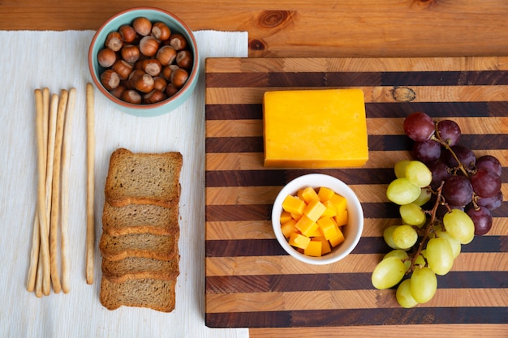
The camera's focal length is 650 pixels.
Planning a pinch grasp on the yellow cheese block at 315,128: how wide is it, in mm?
103 millimetres
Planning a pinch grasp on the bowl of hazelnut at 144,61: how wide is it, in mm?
121 millimetres
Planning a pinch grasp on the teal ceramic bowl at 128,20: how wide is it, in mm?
118 millimetres
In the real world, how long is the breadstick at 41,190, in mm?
218 millimetres
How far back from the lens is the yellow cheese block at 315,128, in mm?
660 millimetres
